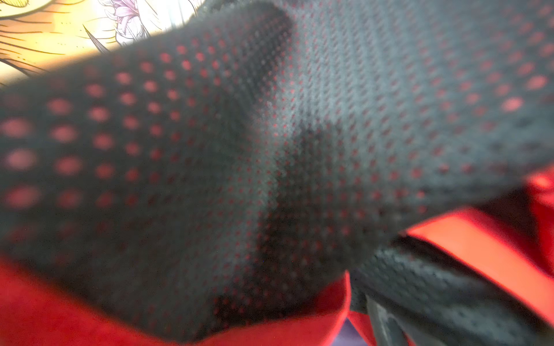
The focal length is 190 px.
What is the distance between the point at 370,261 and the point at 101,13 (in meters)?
0.403

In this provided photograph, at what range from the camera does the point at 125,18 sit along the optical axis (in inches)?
11.84

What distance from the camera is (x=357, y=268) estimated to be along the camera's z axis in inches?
2.77

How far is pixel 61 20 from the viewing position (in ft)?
0.740

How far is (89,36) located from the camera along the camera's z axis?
25.6cm

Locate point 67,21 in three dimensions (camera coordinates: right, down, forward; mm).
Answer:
(-243, -163, 232)

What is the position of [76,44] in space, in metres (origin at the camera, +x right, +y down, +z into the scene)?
(-0.244, -0.145, 0.243)

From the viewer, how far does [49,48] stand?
0.718 feet

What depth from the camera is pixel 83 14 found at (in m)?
0.246

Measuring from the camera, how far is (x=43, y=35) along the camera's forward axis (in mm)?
213

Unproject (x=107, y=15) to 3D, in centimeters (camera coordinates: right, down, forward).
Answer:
(-23.1, -20.1, 27.5)

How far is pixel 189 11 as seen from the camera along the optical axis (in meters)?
0.385

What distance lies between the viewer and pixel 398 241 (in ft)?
0.205
